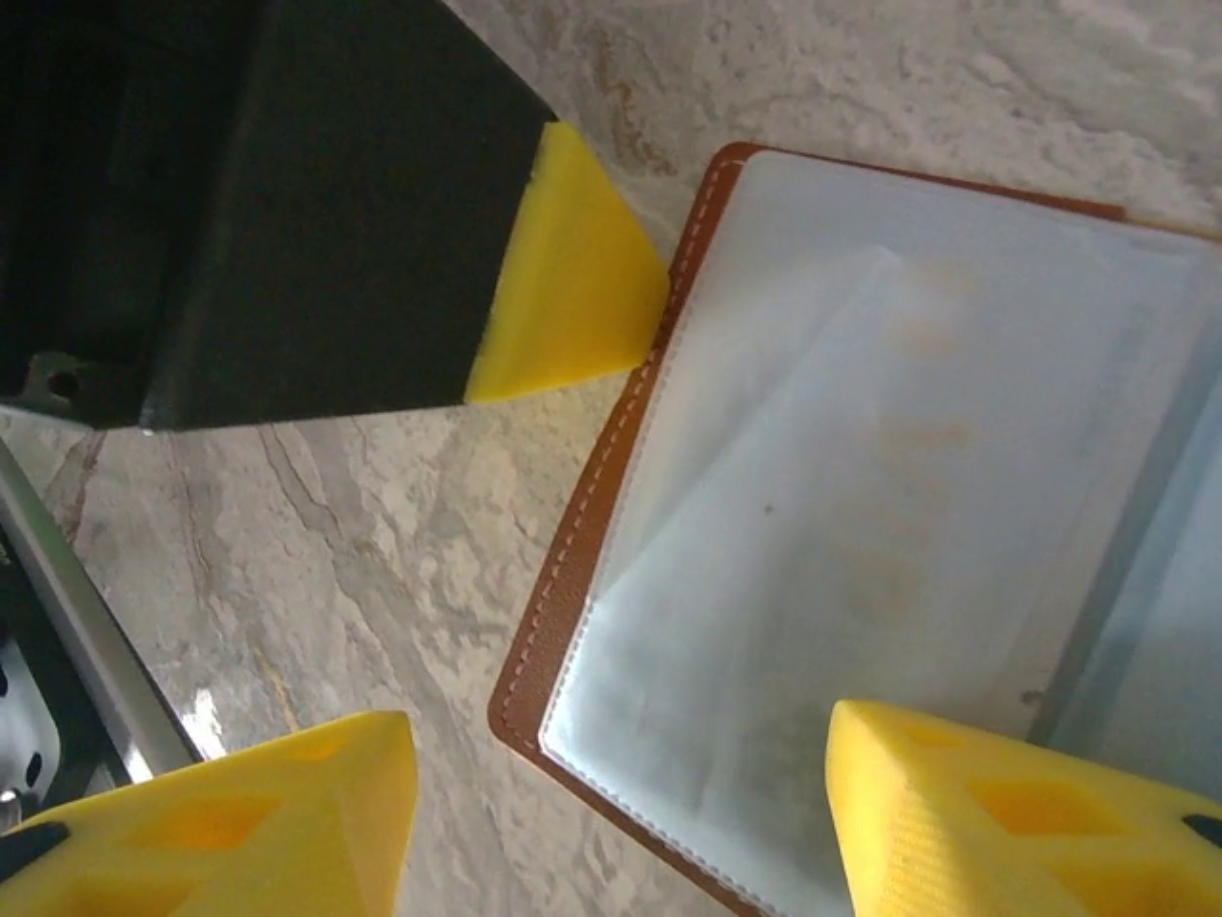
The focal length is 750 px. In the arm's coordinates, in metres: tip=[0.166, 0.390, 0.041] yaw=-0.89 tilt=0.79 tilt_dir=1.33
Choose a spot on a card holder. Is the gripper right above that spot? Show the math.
Card holder: pixel (623, 455)
Spot straight below the gripper: (694, 715)
Gap right in the image ~ -0.011 m
Gap up in the image ~ 0.041 m
Image right, in the arm's axes = (cos(yaw), sin(yaw)) = (cos(-0.89), sin(-0.89)) = (0.629, -0.777)
Image up, in the arm's axes = (-sin(yaw), cos(yaw)) = (0.777, 0.629)
Move = gap right * image right + gap up * image up = -0.011 * (0.629, -0.777) + 0.041 * (0.777, 0.629) = (0.025, 0.034) m
Target = tip + move = (0.166, 0.390) + (0.025, 0.034) = (0.191, 0.424) m
Distance to move = sqrt(0.025**2 + 0.034**2) = 0.042 m
Lined up (within 0.02 m)? 0.042 >= 0.02, so no
